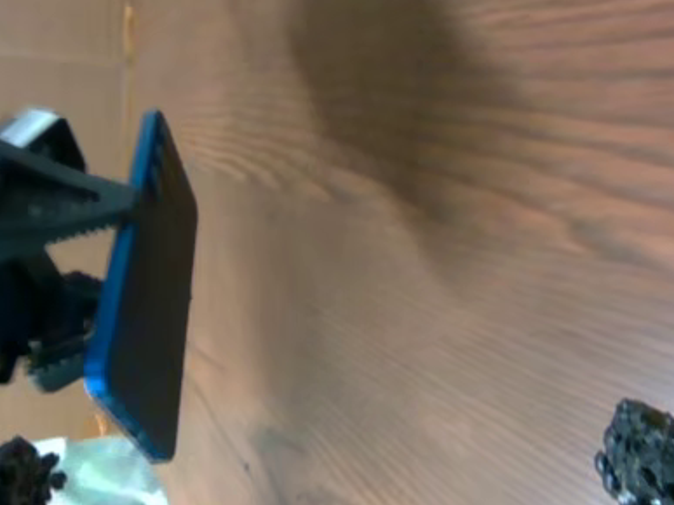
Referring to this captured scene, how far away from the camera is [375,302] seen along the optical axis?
12.61 inches

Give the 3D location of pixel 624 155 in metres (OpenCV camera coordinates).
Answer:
(0.097, -0.033, 0.197)

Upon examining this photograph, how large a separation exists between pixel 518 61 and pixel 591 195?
6.4 cm

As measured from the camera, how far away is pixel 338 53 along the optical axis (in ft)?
1.126

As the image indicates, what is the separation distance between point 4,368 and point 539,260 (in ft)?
0.824

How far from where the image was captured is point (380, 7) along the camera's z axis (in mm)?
307

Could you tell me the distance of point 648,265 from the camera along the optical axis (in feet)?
0.626

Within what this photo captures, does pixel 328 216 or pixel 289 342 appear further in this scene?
pixel 289 342

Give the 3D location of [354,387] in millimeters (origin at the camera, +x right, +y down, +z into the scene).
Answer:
(10, 81, 341)

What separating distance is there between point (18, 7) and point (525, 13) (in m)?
0.756

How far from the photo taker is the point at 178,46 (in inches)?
24.01

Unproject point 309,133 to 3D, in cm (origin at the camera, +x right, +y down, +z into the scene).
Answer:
(-1.9, -7.9, 37.8)

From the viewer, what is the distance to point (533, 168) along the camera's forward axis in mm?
228

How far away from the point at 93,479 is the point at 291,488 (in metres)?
0.683

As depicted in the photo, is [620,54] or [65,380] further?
[65,380]

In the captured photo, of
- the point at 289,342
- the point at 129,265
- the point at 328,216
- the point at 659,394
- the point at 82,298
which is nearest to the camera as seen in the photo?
the point at 659,394

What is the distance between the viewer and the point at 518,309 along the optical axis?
0.236 m

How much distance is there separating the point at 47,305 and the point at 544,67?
0.853 feet

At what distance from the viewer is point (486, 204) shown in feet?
0.818

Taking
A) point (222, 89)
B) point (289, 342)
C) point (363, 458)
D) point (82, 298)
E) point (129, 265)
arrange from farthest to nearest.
point (222, 89) → point (289, 342) → point (363, 458) → point (82, 298) → point (129, 265)

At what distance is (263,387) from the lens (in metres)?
0.453

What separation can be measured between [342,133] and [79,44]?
0.620m

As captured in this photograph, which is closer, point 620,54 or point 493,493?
point 620,54
